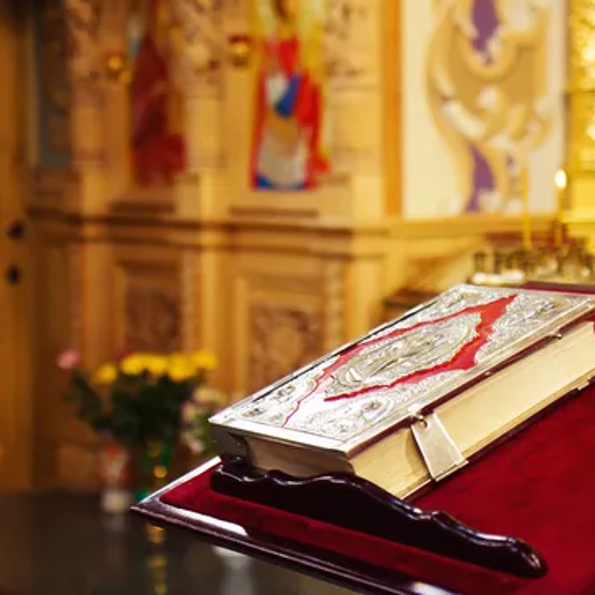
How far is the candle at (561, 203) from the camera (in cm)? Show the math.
Opposite edges: (561, 168), (558, 245)
Actual size: about 21.8 cm
Size in the image = sqrt((561 - 558)^2 + (245 - 168)^2) = 77 px
Focal length: about 1260 px
Depth = focal length * actual size / size in the image = 1260 * 21.8 / 77 = 356.7 cm
